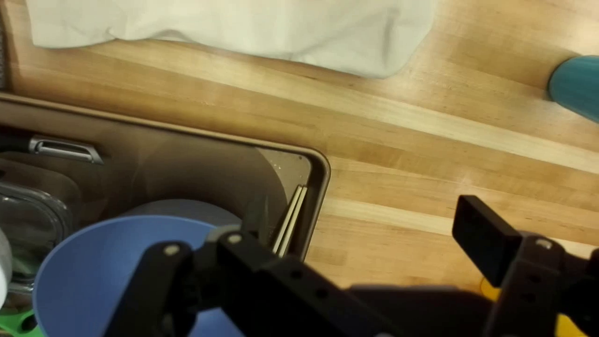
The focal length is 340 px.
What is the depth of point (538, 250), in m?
0.11
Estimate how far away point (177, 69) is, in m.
0.34
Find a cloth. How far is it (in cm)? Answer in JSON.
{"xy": [356, 36], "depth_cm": 31.5}
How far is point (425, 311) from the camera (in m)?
0.09
